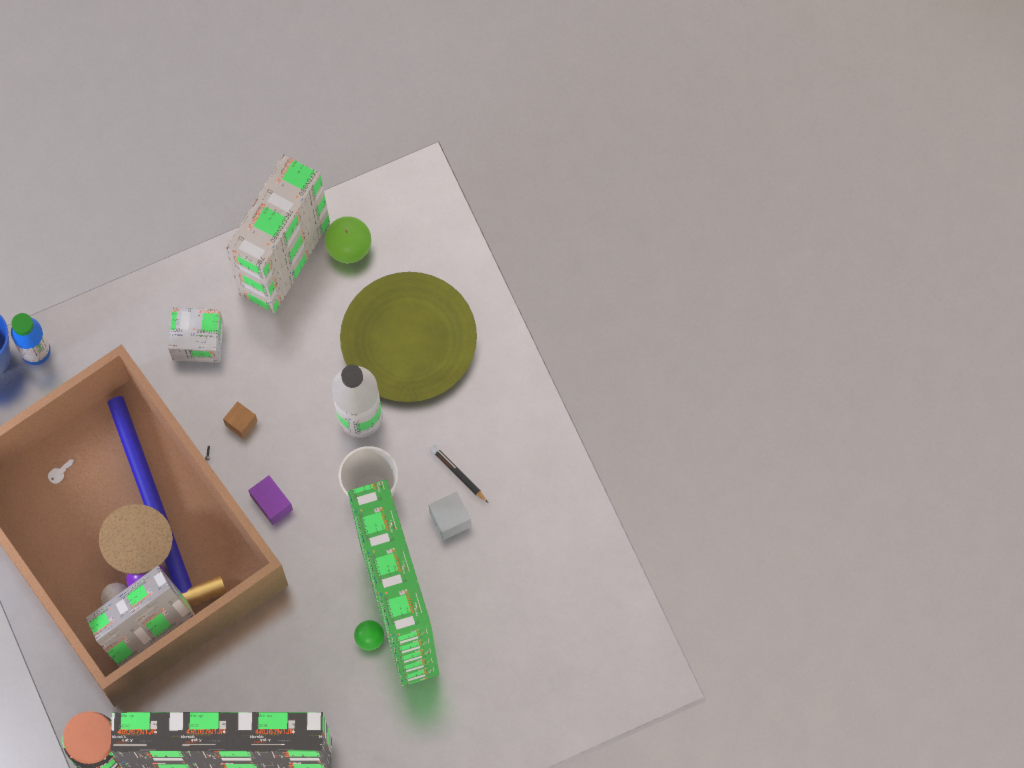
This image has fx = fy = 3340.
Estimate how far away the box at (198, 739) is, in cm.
455.5
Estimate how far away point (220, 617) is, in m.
4.671
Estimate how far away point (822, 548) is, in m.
5.535
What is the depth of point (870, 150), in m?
5.743
